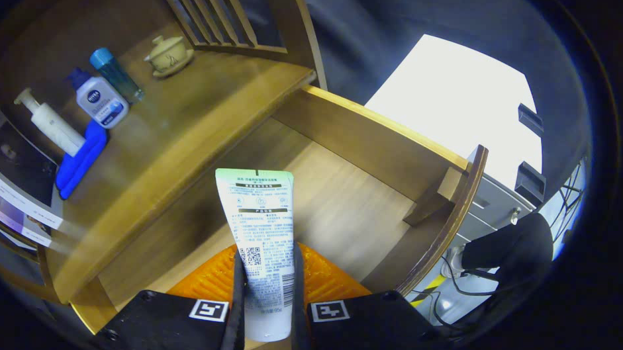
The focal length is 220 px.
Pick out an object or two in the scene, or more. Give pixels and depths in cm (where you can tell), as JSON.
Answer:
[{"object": "white tube", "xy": [260, 244], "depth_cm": 11.6}, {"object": "magazine", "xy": [6, 169]}, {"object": "countertop", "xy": [189, 111], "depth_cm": 20.4}, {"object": "clear blue bottle", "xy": [115, 72]}, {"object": "open drawer", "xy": [375, 144], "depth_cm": 20.3}, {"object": "small blue-and-white bottle", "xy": [98, 99], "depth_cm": 18.5}]

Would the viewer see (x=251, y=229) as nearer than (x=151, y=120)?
Yes

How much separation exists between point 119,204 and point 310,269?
19.0 cm

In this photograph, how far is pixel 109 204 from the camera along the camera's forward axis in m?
0.149

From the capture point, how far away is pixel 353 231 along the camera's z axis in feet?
0.739

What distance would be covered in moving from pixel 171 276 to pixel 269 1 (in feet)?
1.255

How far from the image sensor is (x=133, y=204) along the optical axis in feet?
0.479

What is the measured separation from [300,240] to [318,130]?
0.149 m

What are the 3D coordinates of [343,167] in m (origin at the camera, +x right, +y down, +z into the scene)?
(0.041, -0.011, 0.267)

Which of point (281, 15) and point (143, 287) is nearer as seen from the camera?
point (281, 15)

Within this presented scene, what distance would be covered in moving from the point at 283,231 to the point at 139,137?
0.732 feet

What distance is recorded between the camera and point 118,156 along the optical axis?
188 mm

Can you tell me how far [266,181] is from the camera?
12.2 cm

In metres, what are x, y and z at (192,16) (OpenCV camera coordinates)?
(-0.191, -0.320, 0.234)

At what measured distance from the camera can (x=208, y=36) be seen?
0.950 ft

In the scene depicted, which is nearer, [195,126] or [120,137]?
[195,126]

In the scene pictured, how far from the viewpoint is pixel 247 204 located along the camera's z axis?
116 millimetres

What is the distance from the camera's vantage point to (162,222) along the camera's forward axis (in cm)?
25.5
